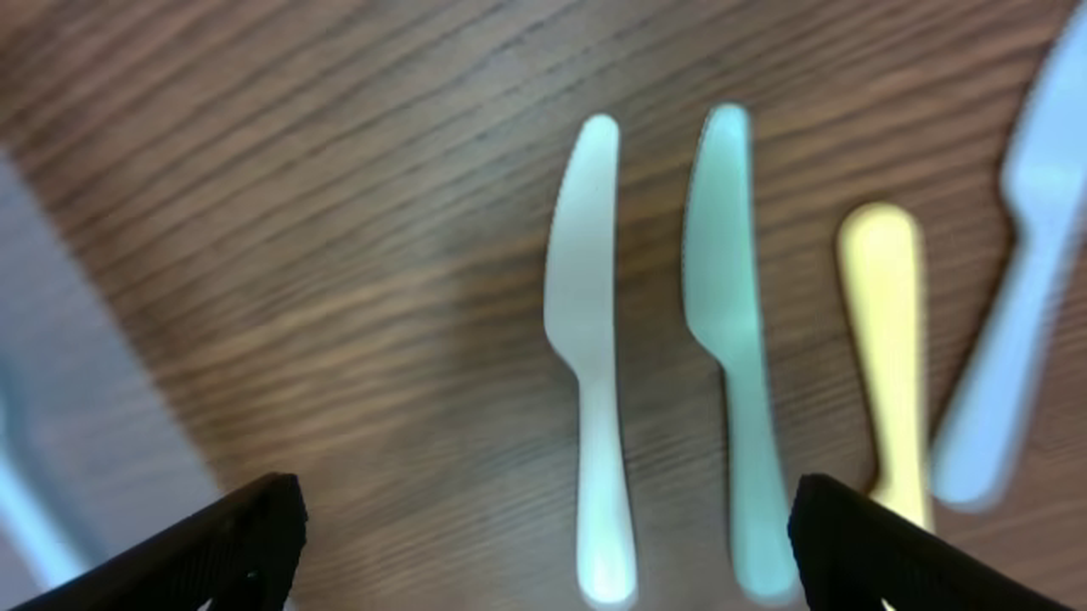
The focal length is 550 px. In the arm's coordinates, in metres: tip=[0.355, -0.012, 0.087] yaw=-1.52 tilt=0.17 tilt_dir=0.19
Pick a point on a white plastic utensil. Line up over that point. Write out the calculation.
White plastic utensil: at (580, 285)
Going straight down, the gripper lands at: (546, 334)
Gap right in the picture ≈ 0.011 m
Gap up in the picture ≈ 0.017 m
Picture right, in the arm's axes = (cos(yaw), sin(yaw)) = (cos(-1.52), sin(-1.52)) = (0.051, -0.999)
Picture up, in the arm's axes = (-sin(yaw), cos(yaw)) = (0.999, 0.051)
Move = gap right * picture right + gap up * picture up = 0.011 * (0.051, -0.999) + 0.017 * (0.999, 0.051) = (0.018, -0.010) m
New position = tip + move = (0.355, -0.012) + (0.018, -0.010) = (0.373, -0.022) m
Length of the move = sqrt(0.018^2 + (-0.010)^2) = 0.021 m
Lined up to begin with (within 0.02 m)? 0.021 >= 0.02, so no
